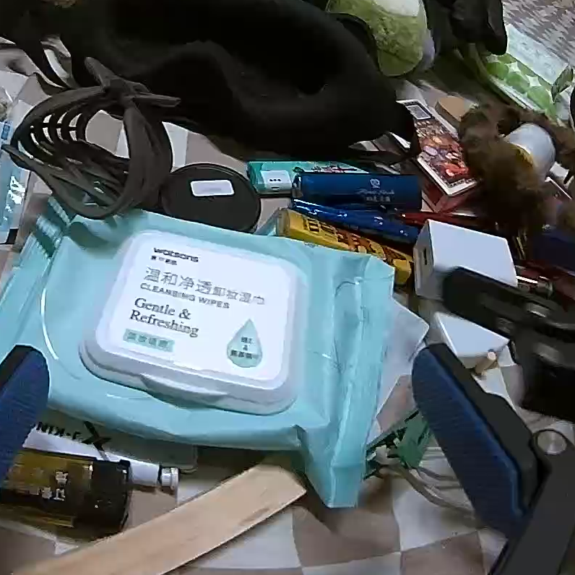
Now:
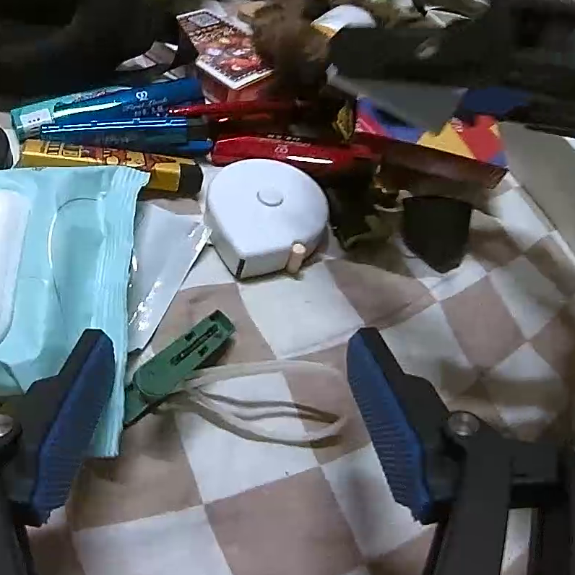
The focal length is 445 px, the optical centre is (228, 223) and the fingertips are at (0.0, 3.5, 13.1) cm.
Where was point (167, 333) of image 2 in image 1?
[391, 410]
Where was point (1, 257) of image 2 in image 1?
[294, 330]
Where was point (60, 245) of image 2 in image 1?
[338, 326]
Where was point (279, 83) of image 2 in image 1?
[480, 194]
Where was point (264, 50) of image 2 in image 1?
[473, 161]
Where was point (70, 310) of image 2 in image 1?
[340, 385]
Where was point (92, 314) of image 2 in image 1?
[348, 388]
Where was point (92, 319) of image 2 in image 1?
[347, 393]
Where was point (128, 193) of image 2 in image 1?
[384, 286]
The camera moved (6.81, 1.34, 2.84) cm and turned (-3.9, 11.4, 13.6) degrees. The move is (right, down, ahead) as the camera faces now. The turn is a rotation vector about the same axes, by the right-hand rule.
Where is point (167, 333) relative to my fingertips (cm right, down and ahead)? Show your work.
Same point in image 1: (391, 410)
Lens distortion: too large to triangulate
Depth ≈ 14.9 cm
Right of the camera = (x − centre x) × depth / focal length = (167 − 228) × 14.9 / 445 = -2.0 cm
Down from the camera = (y − centre y) × depth / focal length = (333 − 223) × 14.9 / 445 = 3.7 cm
From the fingertips = (right, down, depth) − fingertips = (-2.0, 3.7, 14.9) − (0.0, 3.5, 13.1) = (-2.0, 0.2, 1.8) cm
Between the fingers? no
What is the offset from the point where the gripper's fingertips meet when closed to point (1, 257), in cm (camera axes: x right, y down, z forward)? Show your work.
Same point in image 1: (294, 330)
Lens distortion: too large to triangulate
Depth ≈ 12.2 cm
Right of the camera ≈ -6.9 cm
Down from the camera ≈ 1.0 cm
From the fingertips = (right, down, depth) − fingertips = (-6.9, 1.0, 12.2) − (0.0, 3.5, 13.1) = (-6.9, -2.5, -0.9) cm
Between the fingers? no
